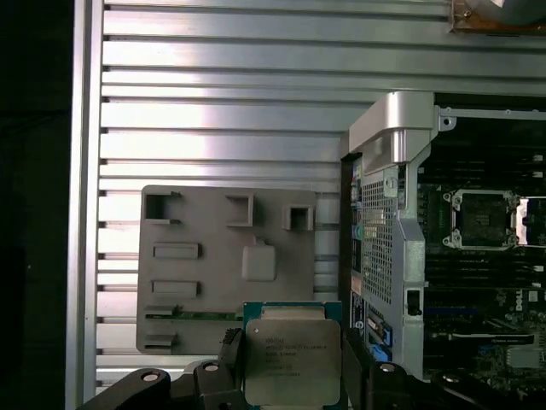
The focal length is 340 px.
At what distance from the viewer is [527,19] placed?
42.7 centimetres

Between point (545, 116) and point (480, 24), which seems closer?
point (545, 116)

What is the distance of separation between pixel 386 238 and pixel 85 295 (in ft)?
1.20

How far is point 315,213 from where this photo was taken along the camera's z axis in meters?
0.43

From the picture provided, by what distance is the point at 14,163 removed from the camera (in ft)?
4.03

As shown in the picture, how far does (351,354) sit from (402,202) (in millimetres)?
180

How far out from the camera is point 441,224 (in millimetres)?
418

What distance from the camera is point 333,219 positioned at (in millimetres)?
433

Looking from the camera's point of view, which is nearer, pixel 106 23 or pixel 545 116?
pixel 545 116

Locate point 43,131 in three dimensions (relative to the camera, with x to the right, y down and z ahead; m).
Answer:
(-0.842, -0.290, 1.235)

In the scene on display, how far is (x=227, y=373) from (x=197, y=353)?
0.34 meters

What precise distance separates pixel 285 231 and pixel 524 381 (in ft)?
1.16

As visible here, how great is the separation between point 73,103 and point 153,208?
175 millimetres

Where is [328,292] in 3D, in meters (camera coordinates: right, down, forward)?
(0.073, 0.106, 0.432)

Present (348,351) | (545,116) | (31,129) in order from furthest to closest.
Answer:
(31,129) → (545,116) → (348,351)

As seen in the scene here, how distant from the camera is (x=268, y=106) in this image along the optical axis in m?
0.43

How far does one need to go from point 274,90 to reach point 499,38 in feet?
1.02

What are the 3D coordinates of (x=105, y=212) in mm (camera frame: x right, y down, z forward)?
(-210, 3, 425)

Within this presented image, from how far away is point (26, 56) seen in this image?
4.048 ft

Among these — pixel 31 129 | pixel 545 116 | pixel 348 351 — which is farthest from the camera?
pixel 31 129

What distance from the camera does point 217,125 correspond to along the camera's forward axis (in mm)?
431

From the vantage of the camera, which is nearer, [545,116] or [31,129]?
[545,116]

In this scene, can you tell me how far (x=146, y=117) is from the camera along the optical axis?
0.43 meters
